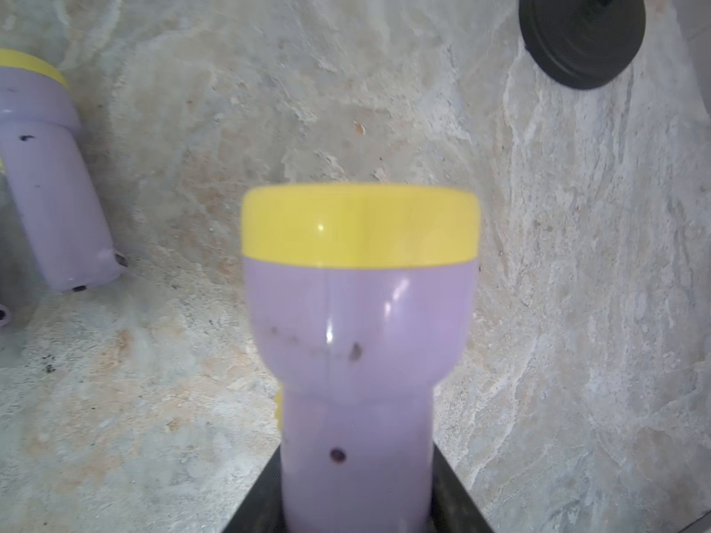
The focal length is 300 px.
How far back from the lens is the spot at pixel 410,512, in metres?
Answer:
roughly 0.064 metres
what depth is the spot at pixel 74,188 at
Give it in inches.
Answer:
roughly 7.0 inches
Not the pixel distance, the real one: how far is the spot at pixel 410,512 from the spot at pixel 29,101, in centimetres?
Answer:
roughly 25.8 centimetres
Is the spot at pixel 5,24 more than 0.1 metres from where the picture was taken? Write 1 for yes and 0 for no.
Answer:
1
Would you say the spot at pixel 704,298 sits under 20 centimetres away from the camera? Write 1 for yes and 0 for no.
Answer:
0
